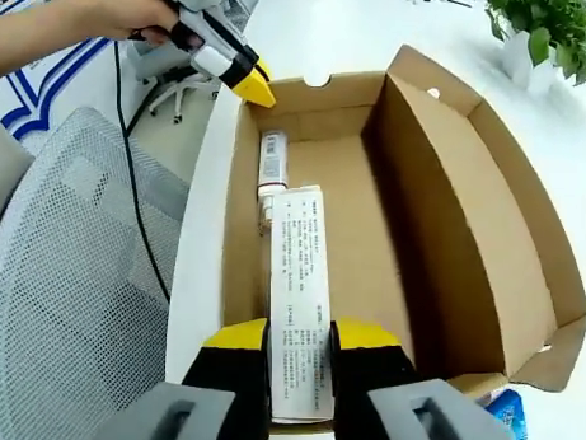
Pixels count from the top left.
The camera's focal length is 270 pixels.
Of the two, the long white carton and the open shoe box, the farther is the open shoe box.
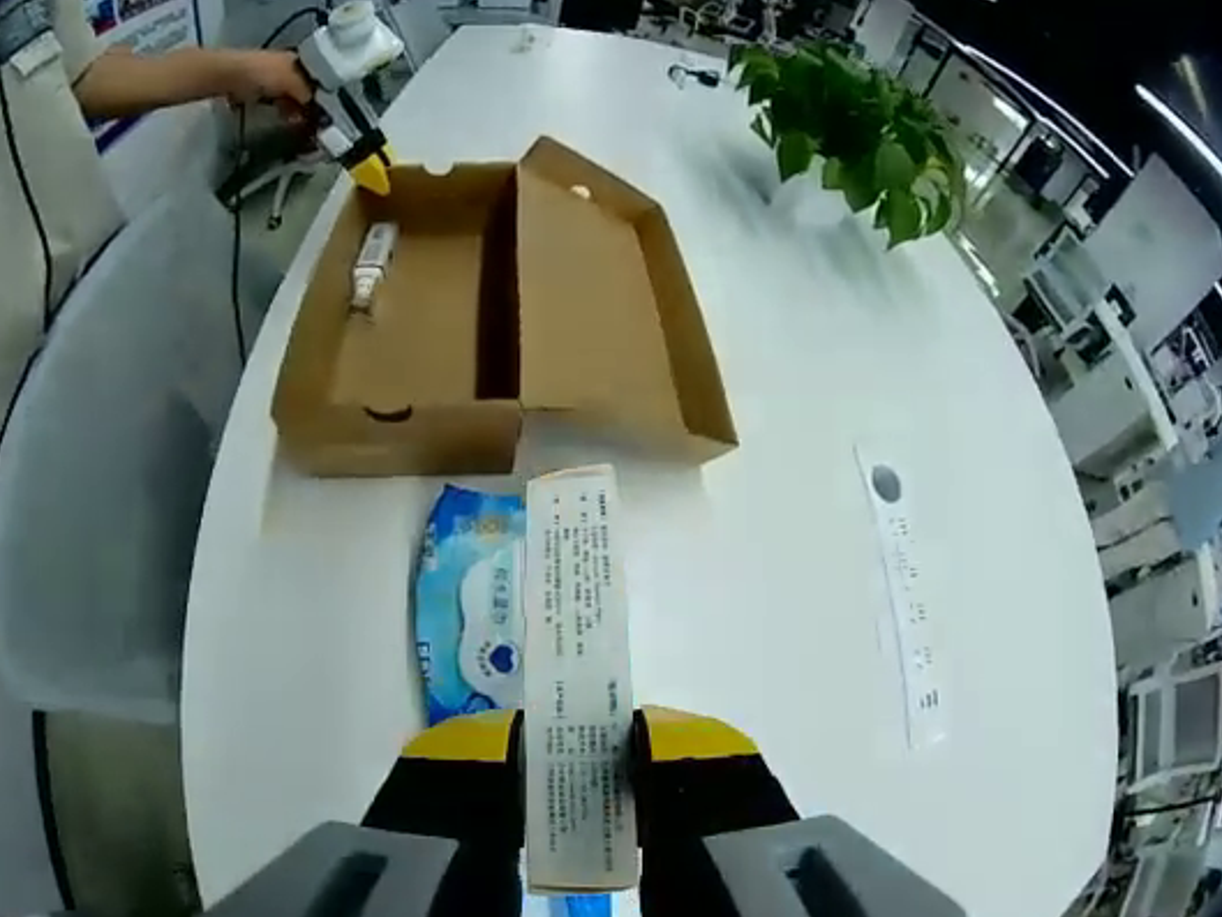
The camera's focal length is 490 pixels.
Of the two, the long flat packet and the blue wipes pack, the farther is the blue wipes pack.
